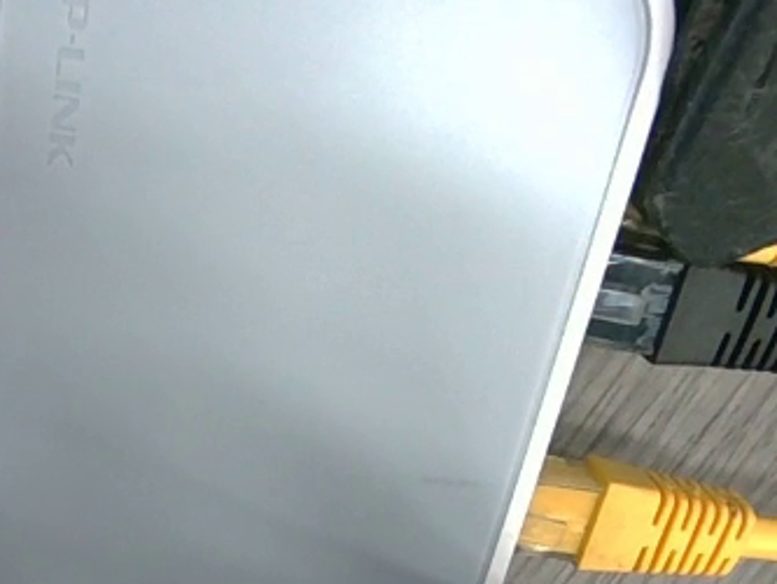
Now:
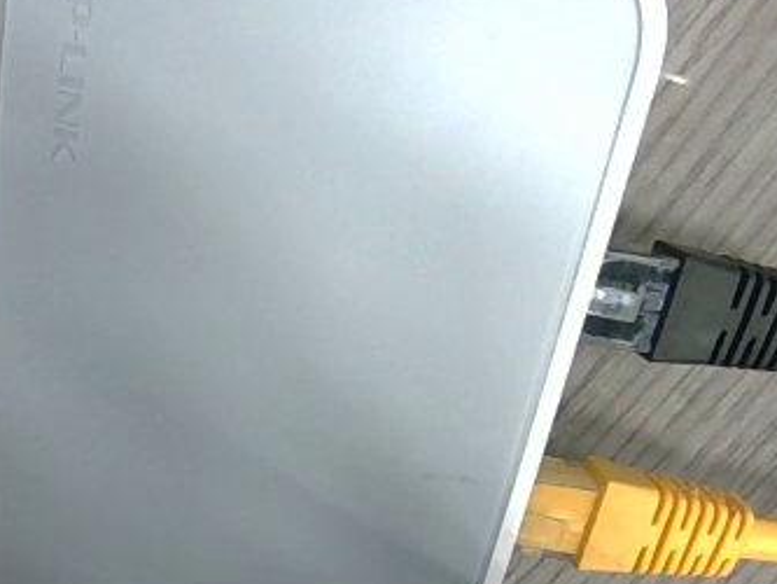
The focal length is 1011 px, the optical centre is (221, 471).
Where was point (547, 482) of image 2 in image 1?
moved
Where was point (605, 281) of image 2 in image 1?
moved
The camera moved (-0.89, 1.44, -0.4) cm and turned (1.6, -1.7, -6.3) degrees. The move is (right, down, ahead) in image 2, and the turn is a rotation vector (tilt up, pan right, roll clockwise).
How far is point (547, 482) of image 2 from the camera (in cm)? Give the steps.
Match in image 1: it moved, so can't triangulate
Estimated depth: about 13.3 cm
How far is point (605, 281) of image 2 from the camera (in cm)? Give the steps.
Match in image 1: it moved, so can't triangulate
Estimated depth: about 12.6 cm
